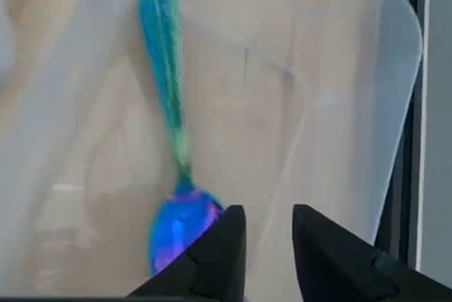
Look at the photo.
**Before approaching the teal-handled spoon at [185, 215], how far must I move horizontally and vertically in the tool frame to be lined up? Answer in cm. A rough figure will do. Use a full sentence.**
To line the gripper up with the teal-handled spoon at [185, 215] in its own frame, it should move 4 centimeters to the left and 4 centimeters down.

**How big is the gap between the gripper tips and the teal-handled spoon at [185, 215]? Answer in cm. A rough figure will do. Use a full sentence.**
The teal-handled spoon at [185, 215] is located 8 centimeters from the end effector's fingertips.

